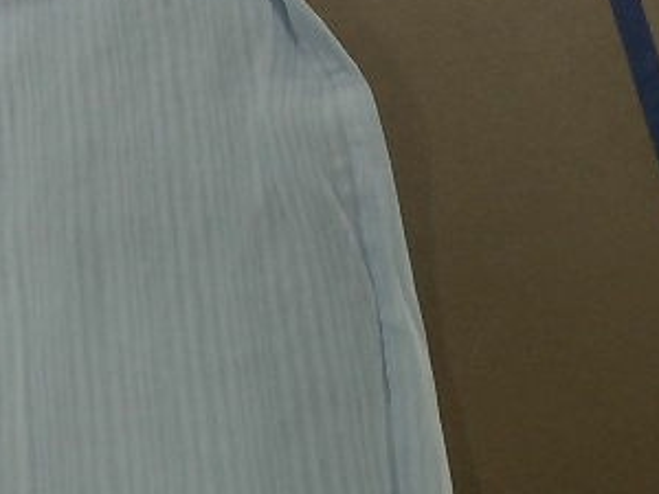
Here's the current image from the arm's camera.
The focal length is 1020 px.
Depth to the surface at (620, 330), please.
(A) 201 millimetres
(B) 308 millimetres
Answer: B
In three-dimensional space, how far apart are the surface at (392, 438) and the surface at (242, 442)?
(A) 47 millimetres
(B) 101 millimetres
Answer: A
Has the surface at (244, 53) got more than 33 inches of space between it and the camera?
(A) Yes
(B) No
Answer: B
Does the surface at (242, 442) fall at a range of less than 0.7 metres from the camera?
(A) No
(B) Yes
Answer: B
